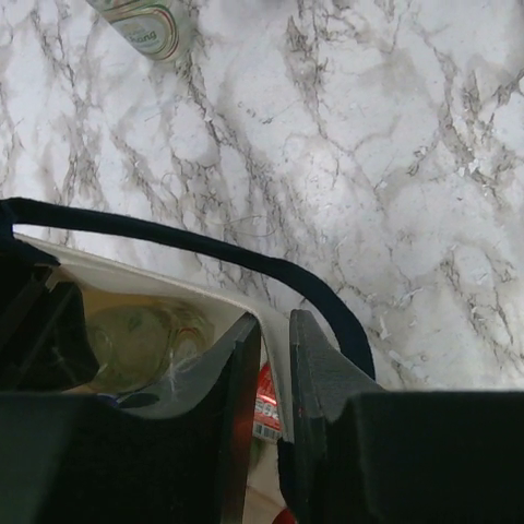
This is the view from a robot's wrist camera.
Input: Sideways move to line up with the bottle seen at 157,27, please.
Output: Left by 4.8in.
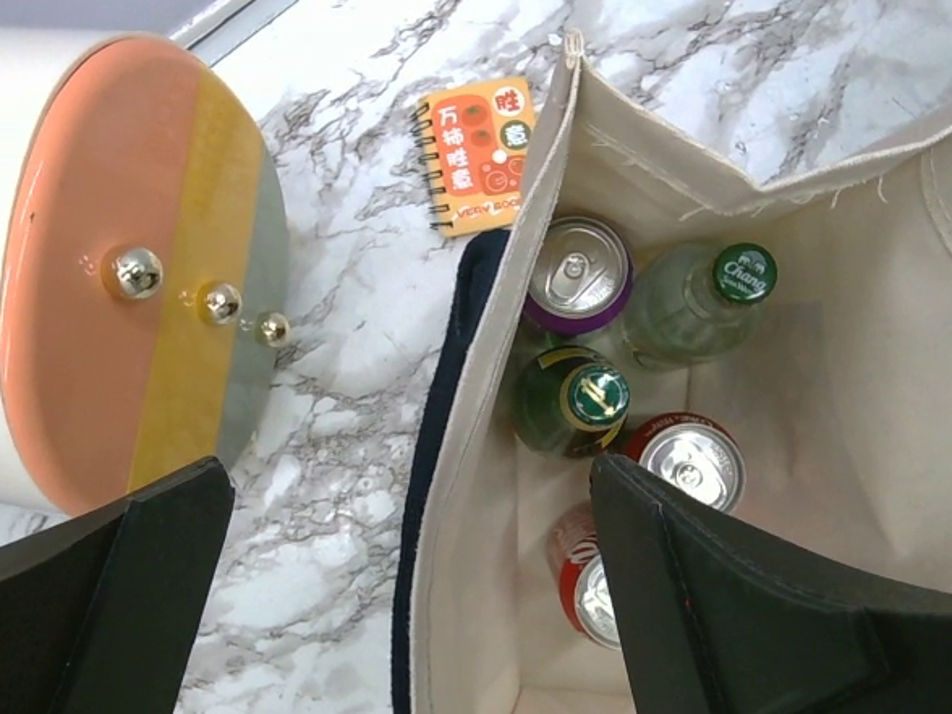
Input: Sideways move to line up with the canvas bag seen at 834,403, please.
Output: Right by 7.5in.
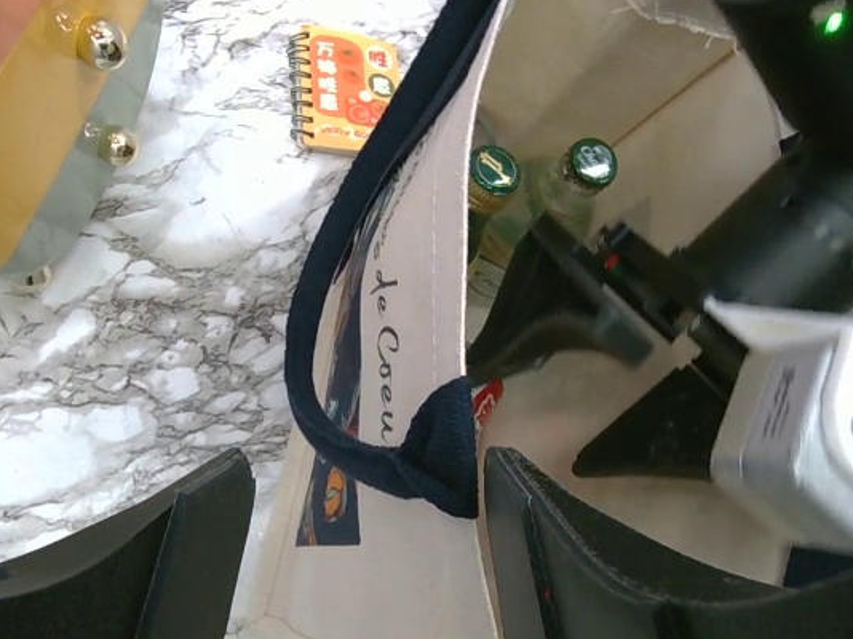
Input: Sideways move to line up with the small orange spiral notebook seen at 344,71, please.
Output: Left by 1.2in.
